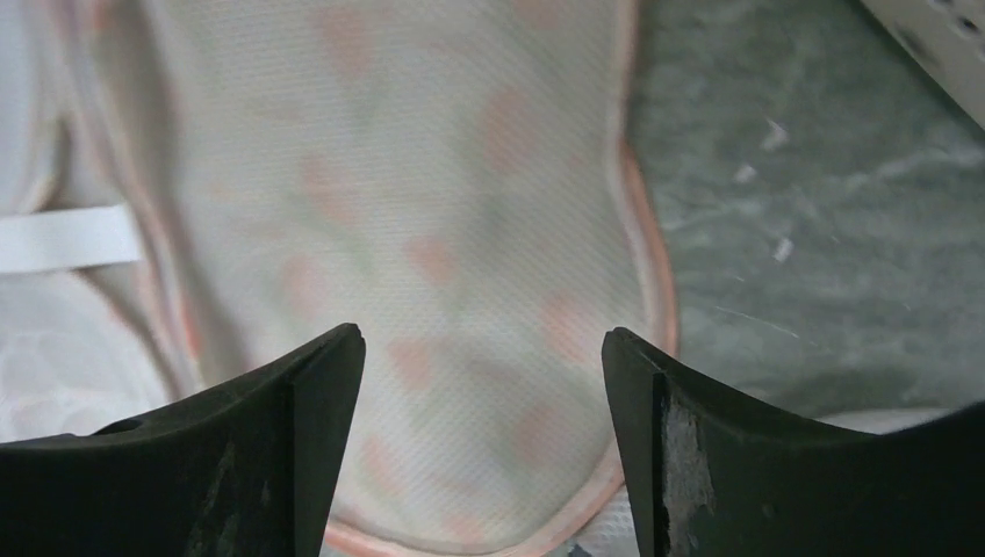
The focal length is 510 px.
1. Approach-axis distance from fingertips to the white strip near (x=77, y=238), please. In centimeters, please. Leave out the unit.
5.6
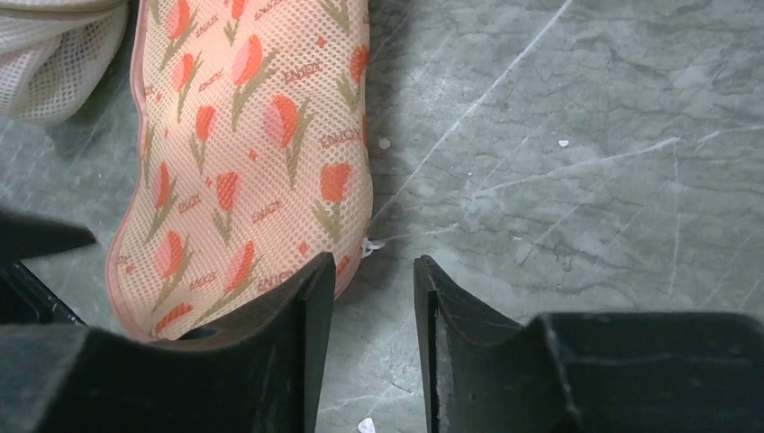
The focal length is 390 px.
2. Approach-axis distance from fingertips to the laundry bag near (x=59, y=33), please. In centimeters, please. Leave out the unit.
20.9
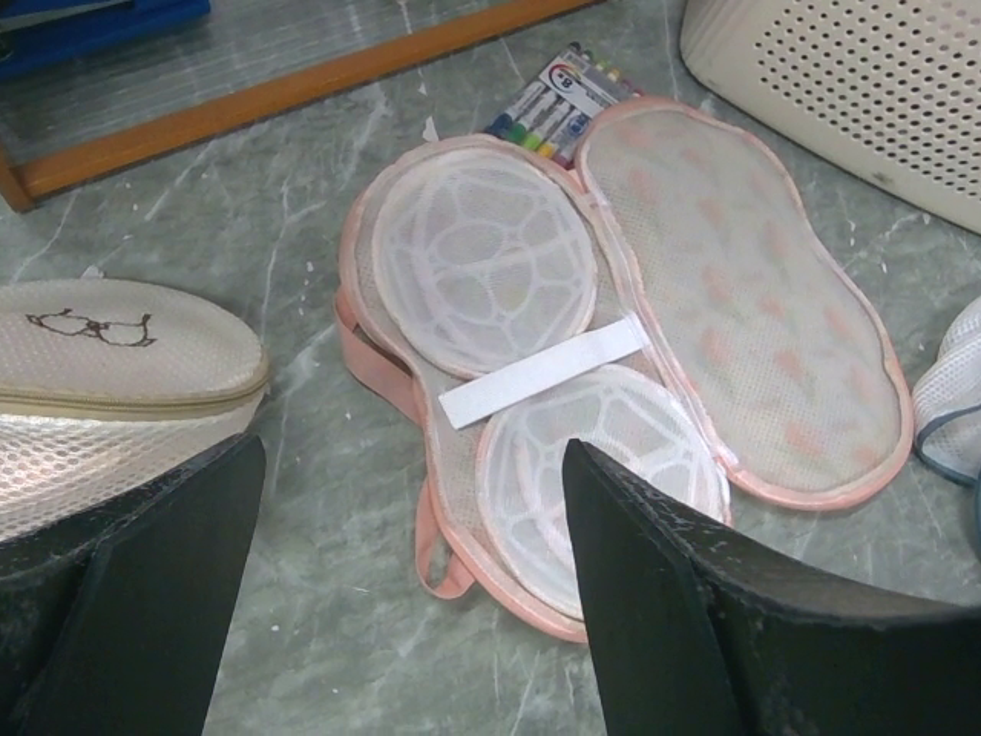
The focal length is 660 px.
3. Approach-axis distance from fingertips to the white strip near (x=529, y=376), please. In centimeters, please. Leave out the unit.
16.9
